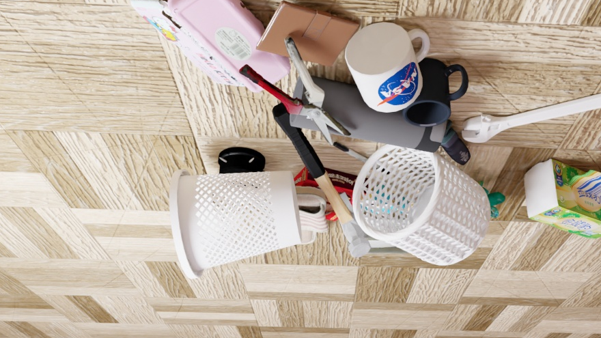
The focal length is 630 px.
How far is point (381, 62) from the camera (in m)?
0.835
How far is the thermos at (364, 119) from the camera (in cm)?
99.0
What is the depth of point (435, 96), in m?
0.898
